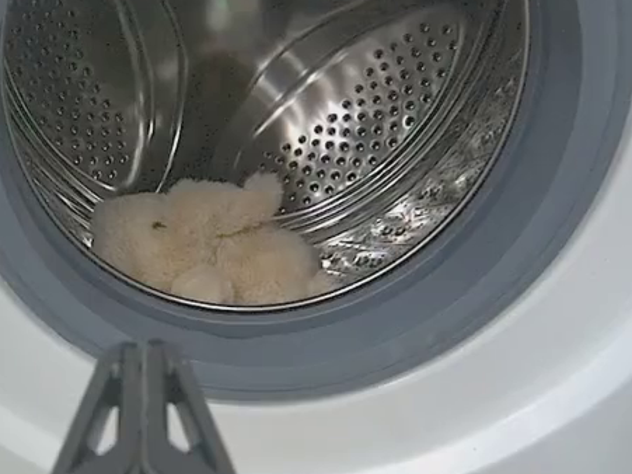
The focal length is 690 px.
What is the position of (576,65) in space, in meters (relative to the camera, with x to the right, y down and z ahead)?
(0.119, -0.080, 0.367)

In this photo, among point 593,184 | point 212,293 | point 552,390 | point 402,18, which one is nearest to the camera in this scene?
point 593,184

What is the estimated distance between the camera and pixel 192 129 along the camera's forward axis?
0.73 metres

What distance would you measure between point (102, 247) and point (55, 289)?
0.17 meters

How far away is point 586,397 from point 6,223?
1.152ft

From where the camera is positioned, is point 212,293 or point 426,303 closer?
point 426,303

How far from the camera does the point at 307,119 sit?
2.444 ft

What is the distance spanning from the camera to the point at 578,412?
437 mm

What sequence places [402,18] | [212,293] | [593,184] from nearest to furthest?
[593,184] < [212,293] < [402,18]

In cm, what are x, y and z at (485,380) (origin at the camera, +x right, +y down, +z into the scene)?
(10.0, 8.9, 44.2)

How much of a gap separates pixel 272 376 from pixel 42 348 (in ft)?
0.47

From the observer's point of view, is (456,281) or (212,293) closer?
(456,281)

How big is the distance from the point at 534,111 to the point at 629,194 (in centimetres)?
6.5

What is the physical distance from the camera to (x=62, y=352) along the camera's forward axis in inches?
15.46

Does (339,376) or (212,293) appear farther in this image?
(212,293)

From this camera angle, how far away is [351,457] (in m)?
0.45

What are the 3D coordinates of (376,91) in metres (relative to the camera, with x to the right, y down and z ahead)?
(0.055, -0.145, 0.746)

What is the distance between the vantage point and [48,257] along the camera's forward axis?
37.6cm

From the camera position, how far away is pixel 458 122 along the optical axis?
2.495ft

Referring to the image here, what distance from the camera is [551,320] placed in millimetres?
429

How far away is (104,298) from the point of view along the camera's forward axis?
1.398 ft

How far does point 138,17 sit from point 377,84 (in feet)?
0.82
